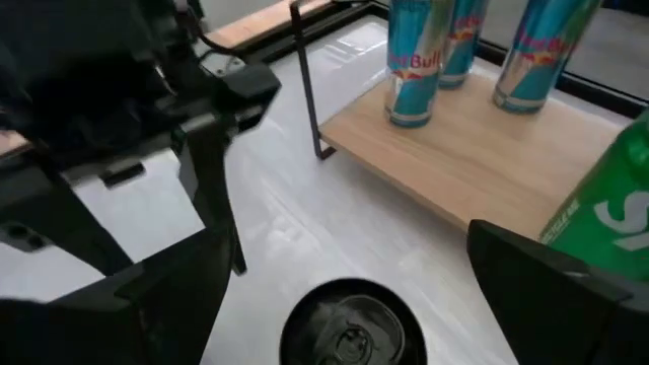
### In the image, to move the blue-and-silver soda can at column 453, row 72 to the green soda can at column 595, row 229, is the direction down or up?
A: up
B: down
B

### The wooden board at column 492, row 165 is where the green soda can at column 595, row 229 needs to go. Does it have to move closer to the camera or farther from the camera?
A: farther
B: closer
A

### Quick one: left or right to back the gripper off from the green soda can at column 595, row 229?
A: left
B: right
A

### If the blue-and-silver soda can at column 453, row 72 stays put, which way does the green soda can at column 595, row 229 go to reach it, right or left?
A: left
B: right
A

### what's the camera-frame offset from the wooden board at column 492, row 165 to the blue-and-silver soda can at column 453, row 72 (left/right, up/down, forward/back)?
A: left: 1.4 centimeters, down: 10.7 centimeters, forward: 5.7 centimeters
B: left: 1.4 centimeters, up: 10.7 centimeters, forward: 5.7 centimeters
B

